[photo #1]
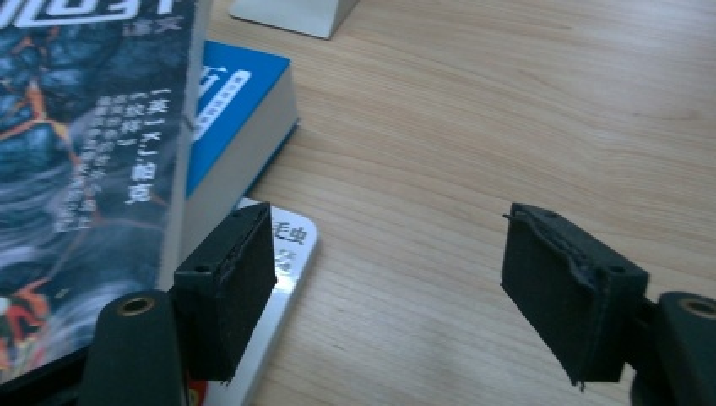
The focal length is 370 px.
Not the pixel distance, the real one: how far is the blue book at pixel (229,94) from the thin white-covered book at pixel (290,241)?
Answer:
About 6.9 centimetres.
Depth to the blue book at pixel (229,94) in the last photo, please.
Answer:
About 15.9 centimetres.
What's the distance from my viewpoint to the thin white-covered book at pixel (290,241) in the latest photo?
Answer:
About 15.8 centimetres.
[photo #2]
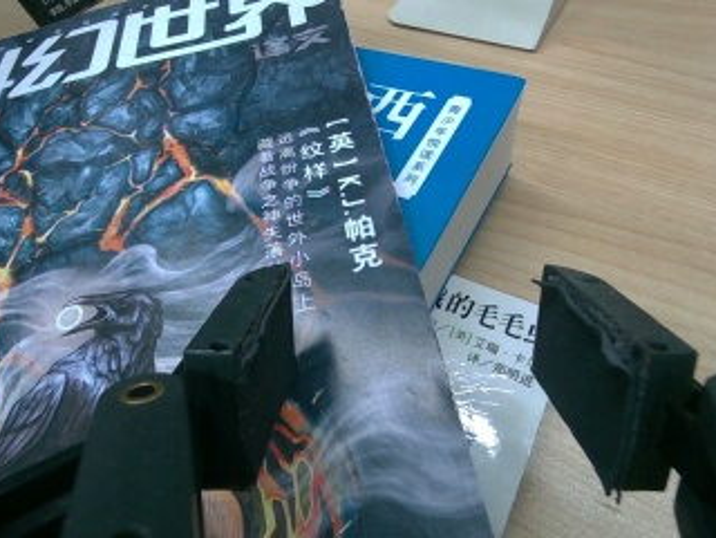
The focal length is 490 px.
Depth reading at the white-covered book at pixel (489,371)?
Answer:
About 14.1 centimetres.
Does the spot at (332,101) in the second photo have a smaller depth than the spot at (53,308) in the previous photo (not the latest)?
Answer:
No.
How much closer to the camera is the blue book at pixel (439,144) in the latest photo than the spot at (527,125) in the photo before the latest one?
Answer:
5.6 centimetres.
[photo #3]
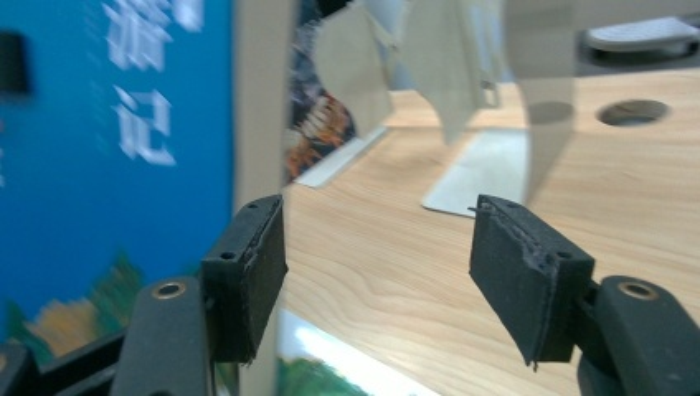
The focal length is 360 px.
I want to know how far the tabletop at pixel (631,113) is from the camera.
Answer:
About 31.1 centimetres.
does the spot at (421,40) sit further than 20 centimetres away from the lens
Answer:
Yes.
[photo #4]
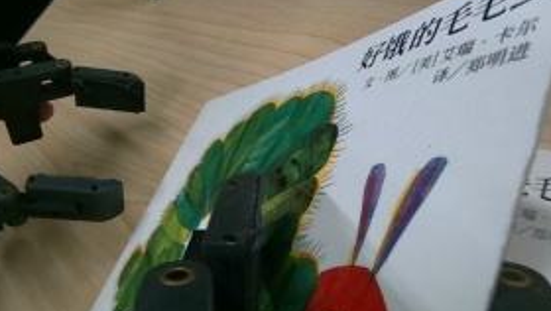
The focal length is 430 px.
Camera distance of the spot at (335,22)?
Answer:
About 22.9 centimetres.
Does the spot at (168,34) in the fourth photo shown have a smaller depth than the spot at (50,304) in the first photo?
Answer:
No.
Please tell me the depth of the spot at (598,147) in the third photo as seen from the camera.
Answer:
About 29.0 centimetres.
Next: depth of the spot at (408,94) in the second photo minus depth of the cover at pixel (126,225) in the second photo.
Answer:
About 2.8 centimetres.
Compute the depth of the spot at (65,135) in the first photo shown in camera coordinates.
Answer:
About 13.6 centimetres.
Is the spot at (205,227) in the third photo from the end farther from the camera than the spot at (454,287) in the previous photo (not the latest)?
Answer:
No.
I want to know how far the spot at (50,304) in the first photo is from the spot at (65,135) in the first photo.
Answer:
About 6.7 centimetres.
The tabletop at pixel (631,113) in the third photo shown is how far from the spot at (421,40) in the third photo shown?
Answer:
About 19.5 centimetres.
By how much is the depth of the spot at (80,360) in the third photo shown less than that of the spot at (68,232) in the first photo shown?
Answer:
5.2 centimetres.
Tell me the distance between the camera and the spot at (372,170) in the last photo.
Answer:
About 8.5 centimetres.
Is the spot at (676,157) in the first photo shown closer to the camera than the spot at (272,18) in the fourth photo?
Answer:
Yes.
